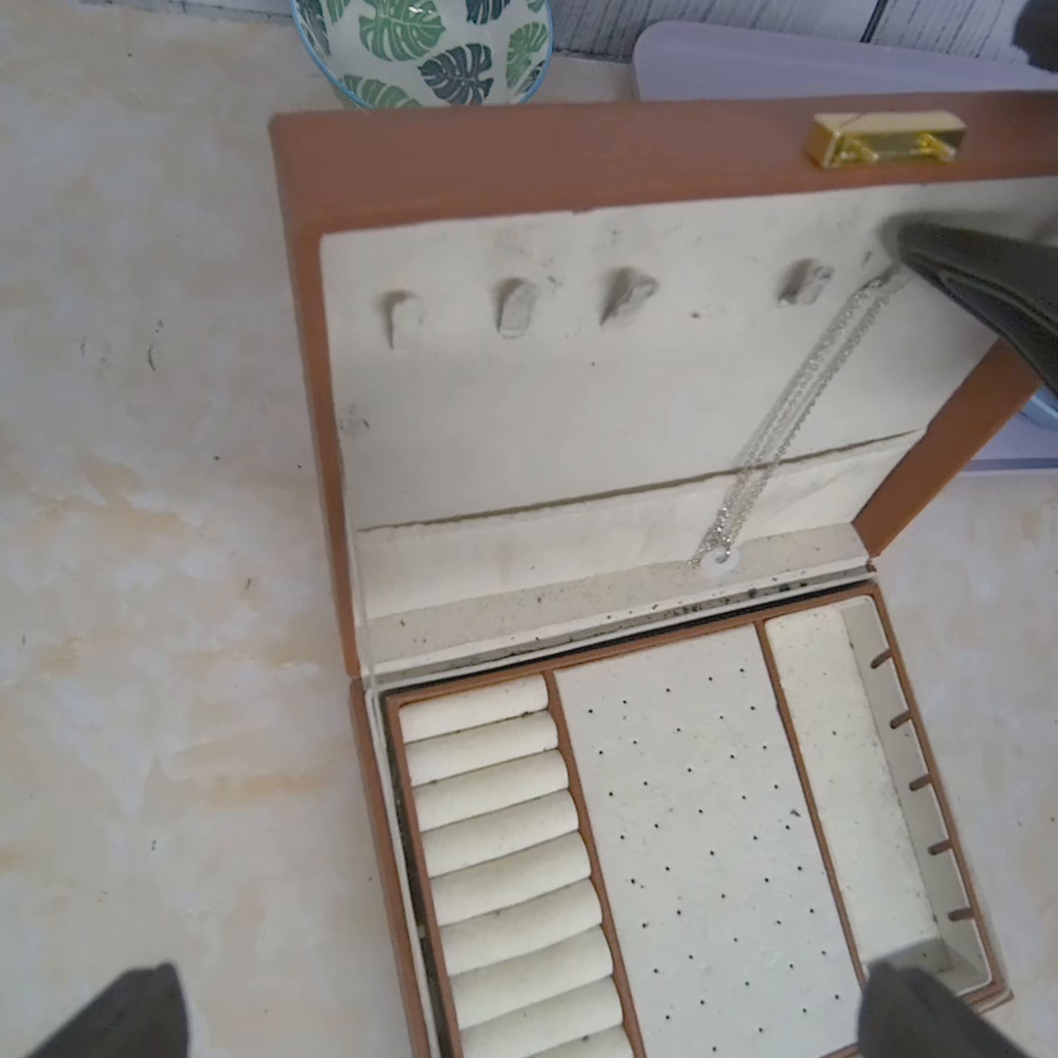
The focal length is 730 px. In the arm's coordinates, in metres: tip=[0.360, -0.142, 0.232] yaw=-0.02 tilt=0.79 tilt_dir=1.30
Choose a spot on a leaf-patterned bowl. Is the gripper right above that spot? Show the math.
Leaf-patterned bowl: pixel (421, 2)
Where the gripper would land: (386, 876)
Gap right in the image ≈ 0.006 m
Gap up in the image ≈ 0.393 m
Image right, in the arm's axes = (cos(yaw), sin(yaw)) = (cos(-0.02), sin(-0.02)) = (1.000, -0.020)
Image up, in the arm's axes = (-sin(yaw), cos(yaw)) = (0.020, 1.000)
Move = gap right × image right + gap up × image up = 0.006 × (1.000, -0.020) + 0.393 × (0.020, 1.000) = (0.014, 0.393) m
New position = tip + move = (0.360, -0.142) + (0.014, 0.393) = (0.374, 0.251) m
Distance to move = √(0.014² + 0.393²) = 0.393 m
Lined up (within 0.02 m)? 0.393 ≥ 0.02, so no
